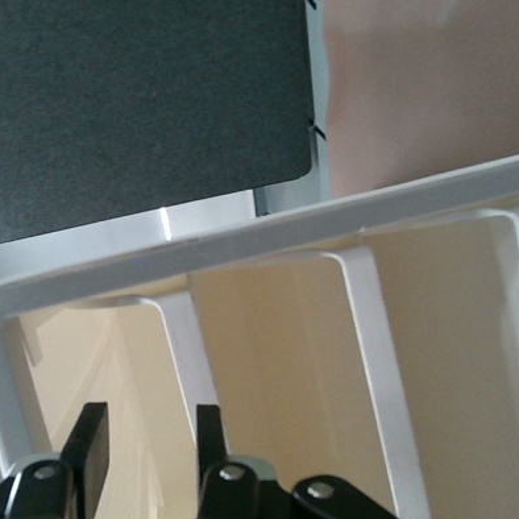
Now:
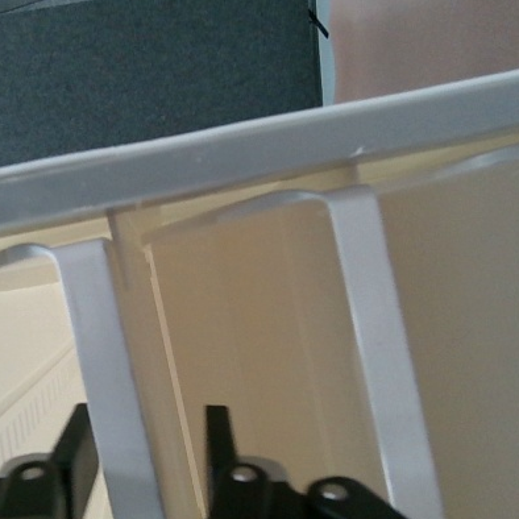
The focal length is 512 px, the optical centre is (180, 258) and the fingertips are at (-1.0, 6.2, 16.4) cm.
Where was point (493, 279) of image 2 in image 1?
[458, 299]
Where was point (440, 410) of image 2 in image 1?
[420, 394]
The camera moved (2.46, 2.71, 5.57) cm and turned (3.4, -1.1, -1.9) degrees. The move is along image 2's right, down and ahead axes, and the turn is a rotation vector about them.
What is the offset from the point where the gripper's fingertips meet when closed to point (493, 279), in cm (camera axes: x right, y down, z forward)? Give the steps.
Match in image 1: (458, 299)
Lens distortion: small
Corrected for the turn = (458, 299) rotated by (-3.4, 1.1, 1.9) degrees = (471, 340)
Parallax in y = 340 - 279 = 61 px
Pixels from centre = 340 - 258 = 82 px
Depth = (focal length * move down - pixels from centre * move ahead) / parallax = (512 * 2.71 - 82 * 5.57) / 61 = (1387.52 - 456.74) / 61 = 930.78 / 61 = 15.3 cm
Right of the camera = (x - centre x) * depth / focal length = (493 - 180) * 15.3 / 512 = 9.4 cm
Down from the camera = (y - centre y) * depth / focal length = (279 - 258) * 15.3 / 512 = 0.6 cm
From the fingertips = (right, down, depth) - fingertips = (9.4, 0.6, 15.3) - (-1.0, 6.2, 16.4) = (10.4, -5.6, -1.1) cm
Between the fingers? no
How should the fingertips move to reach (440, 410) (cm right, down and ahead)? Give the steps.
Match in image 1: (420, 394)
Lens distortion: small
Corrected for the turn = (420, 394) rotated by (-3.4, 1.1, 1.9) degrees = (431, 437)
Parallax in y = 437 - 410 = 27 px
Pixels from centre = 437 - 258 = 179 px
Depth = (focal length * move down - pixels from centre * move ahead) / parallax = (512 * 2.71 - 179 * 5.57) / 27 = (1387.52 - 997.03) / 27 = 390.49 / 27 = 14.5 cm
Right of the camera = (x - centre x) * depth / focal length = (440 - 180) * 14.5 / 512 = 7.4 cm
Down from the camera = (y - centre y) * depth / focal length = (410 - 258) * 14.5 / 512 = 4.3 cm
From the fingertips = (right, down, depth) - fingertips = (7.4, 4.3, 14.5) - (-1.0, 6.2, 16.4) = (8.4, -1.9, -1.9) cm
Between the fingers? no
